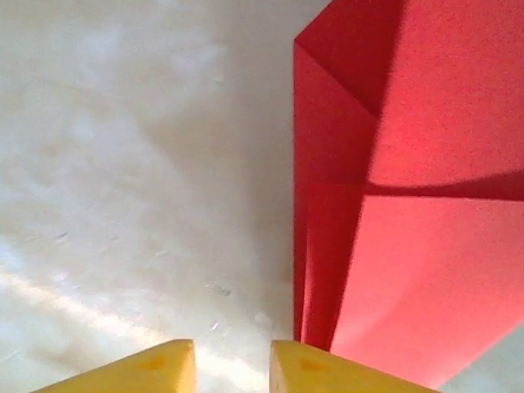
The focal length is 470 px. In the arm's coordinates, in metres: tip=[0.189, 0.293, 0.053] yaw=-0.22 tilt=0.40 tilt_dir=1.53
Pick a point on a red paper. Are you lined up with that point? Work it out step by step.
Red paper: at (486, 164)
Going straight down, the gripper lands at: (245, 295)
Offset right in the image ≈ 0.067 m
Offset up in the image ≈ 0.040 m
Image right, in the arm's axes = (cos(yaw), sin(yaw)) = (cos(-0.22), sin(-0.22)) = (0.976, -0.218)
Image up, in the arm's axes = (-sin(yaw), cos(yaw)) = (0.218, 0.976)
Move = offset right × image right + offset up × image up = 0.067 × (0.976, -0.218) + 0.040 × (0.218, 0.976) = (0.074, 0.024) m
Target = tip + move = (0.189, 0.293) + (0.074, 0.024) = (0.263, 0.317) m
Distance to move = √(0.074² + 0.024²) = 0.078 m
Lined up (within 0.02 m)? 0.078 ≥ 0.02, so no
